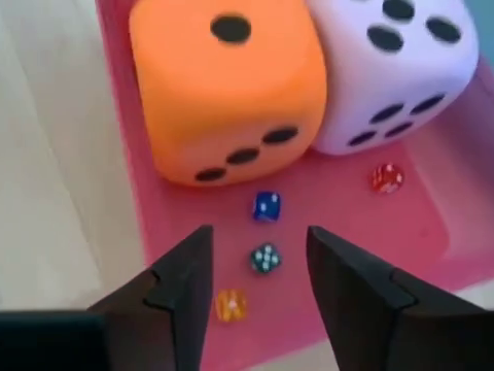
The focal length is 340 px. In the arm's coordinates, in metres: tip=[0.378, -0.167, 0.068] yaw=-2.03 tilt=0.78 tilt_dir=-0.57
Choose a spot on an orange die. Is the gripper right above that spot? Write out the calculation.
Orange die: at (226, 85)
Going straight down, the gripper lands at: (236, 277)
Error right in the picture ≈ -0.014 m
Error up in the picture ≈ 0.059 m
Picture right, in the arm's axes = (cos(yaw), sin(yaw)) = (cos(-2.03), sin(-2.03)) = (-0.443, -0.896)
Picture up, in the arm's axes = (-sin(yaw), cos(yaw)) = (0.896, -0.443)
Move = error right × picture right + error up × picture up = -0.014 × (-0.443, -0.896) + 0.059 × (0.896, -0.443) = (0.059, -0.014) m
New position = tip + move = (0.378, -0.167) + (0.059, -0.014) = (0.437, -0.181) m
Length of the move = √(0.059² + (-0.014)²) = 0.061 m
Lined up (within 0.02 m)? 0.061 ≥ 0.02, so no
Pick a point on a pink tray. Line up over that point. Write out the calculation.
Pink tray: at (482, 196)
Going straight down, the gripper lands at: (236, 277)
Error right in the picture ≈ 0.161 m
Error up in the picture ≈ 0.054 m
Picture right, in the arm's axes = (cos(yaw), sin(yaw)) = (cos(-2.03), sin(-2.03)) = (-0.443, -0.896)
Picture up, in the arm's axes = (-sin(yaw), cos(yaw)) = (0.896, -0.443)
Move = error right × picture right + error up × picture up = 0.161 × (-0.443, -0.896) + 0.054 × (0.896, -0.443) = (-0.023, -0.168) m
New position = tip + move = (0.378, -0.167) + (-0.023, -0.168) = (0.355, -0.335) m
Length of the move = √((-0.023)² + (-0.168)²) = 0.170 m
Lined up already (within 0.02 m)? 0.170 ≥ 0.02, so no
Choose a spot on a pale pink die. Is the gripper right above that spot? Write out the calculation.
Pale pink die: at (394, 52)
Going straight down, the gripper lands at: (236, 277)
Error right in the picture ≈ 0.061 m
Error up in the picture ≈ 0.086 m
Picture right, in the arm's axes = (cos(yaw), sin(yaw)) = (cos(-2.03), sin(-2.03)) = (-0.443, -0.896)
Picture up, in the arm's axes = (-sin(yaw), cos(yaw)) = (0.896, -0.443)
Move = error right × picture right + error up × picture up = 0.061 × (-0.443, -0.896) + 0.086 × (0.896, -0.443) = (0.050, -0.093) m
New position = tip + move = (0.378, -0.167) + (0.050, -0.093) = (0.428, -0.260) m
Length of the move = √(0.050² + (-0.093)²) = 0.106 m
Lined up (within 0.02 m)? 0.106 ≥ 0.02, so no
